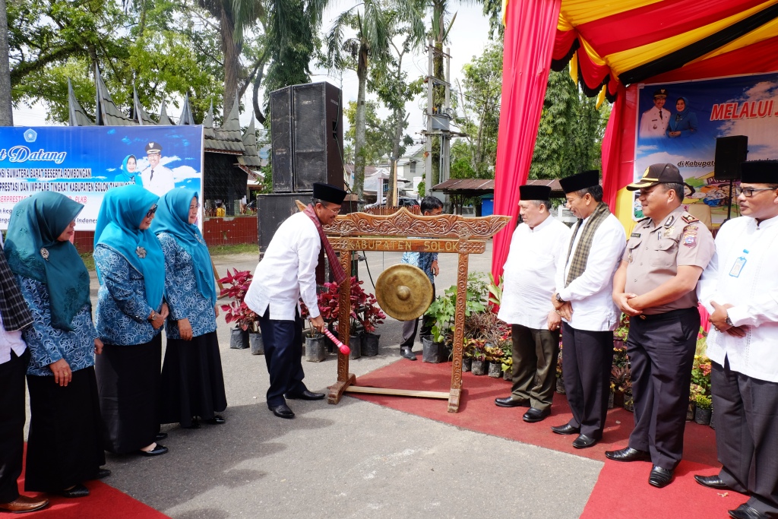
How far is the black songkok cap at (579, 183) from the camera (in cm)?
327.0
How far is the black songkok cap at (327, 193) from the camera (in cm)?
380.0
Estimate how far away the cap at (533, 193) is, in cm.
376.0
